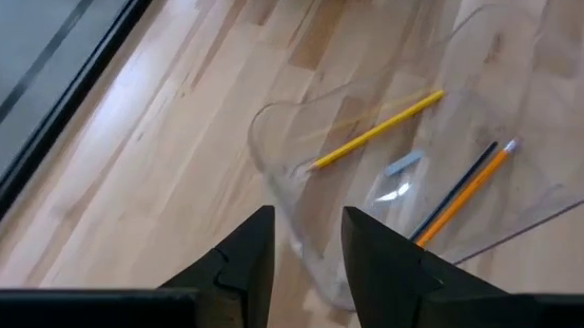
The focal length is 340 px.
The dark thin stick at pixel 483,157 lies ahead of the gripper tips, along the gripper axis, by 23.0 centimeters.
In the gripper's forward direction, the gap from the tips to the yellow pencil at pixel 326,160 measures 24.9 centimeters.
The dark thin stick at pixel 483,157 lies to the gripper's right.
